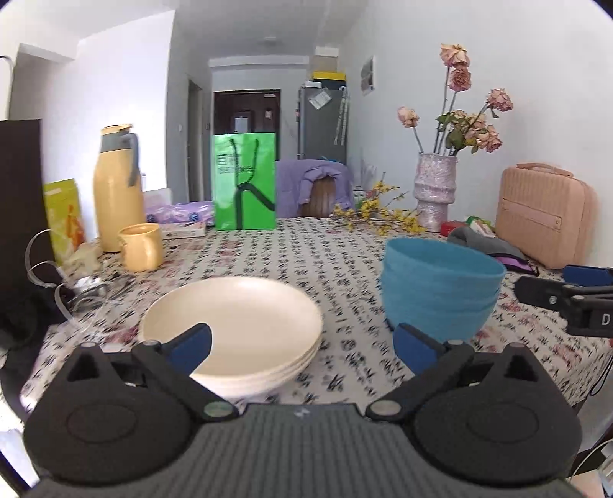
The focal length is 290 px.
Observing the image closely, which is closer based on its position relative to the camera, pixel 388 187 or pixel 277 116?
pixel 388 187

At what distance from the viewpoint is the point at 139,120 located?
2.322 meters

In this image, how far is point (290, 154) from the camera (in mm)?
4639

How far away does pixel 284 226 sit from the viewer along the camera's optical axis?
2.632ft

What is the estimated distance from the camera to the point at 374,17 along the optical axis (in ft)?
5.869

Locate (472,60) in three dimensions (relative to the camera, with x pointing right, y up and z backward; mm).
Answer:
(729, 840, -855)

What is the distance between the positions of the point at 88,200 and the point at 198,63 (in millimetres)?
2398

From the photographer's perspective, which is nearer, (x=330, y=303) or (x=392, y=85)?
(x=330, y=303)

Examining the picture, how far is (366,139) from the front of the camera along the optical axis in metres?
2.444

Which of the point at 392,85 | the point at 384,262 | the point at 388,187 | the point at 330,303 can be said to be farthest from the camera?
the point at 392,85

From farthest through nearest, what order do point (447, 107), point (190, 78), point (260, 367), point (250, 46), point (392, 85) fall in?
1. point (250, 46)
2. point (190, 78)
3. point (392, 85)
4. point (447, 107)
5. point (260, 367)

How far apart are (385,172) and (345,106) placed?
138.4 centimetres

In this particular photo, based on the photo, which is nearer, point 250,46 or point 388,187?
point 388,187

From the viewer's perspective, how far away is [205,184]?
4322 mm

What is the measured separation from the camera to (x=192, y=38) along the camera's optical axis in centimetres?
272.5

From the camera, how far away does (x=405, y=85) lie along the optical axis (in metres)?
1.541

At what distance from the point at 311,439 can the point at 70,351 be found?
356mm

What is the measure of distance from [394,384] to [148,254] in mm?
451

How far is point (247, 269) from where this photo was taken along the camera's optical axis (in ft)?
1.680

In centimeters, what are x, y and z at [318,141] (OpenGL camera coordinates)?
(17.4, 129.5, -308.4)

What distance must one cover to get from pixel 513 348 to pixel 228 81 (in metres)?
5.193

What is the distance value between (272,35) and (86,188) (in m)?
2.969

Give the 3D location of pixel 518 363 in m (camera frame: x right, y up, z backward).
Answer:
(0.073, -0.037, -0.072)
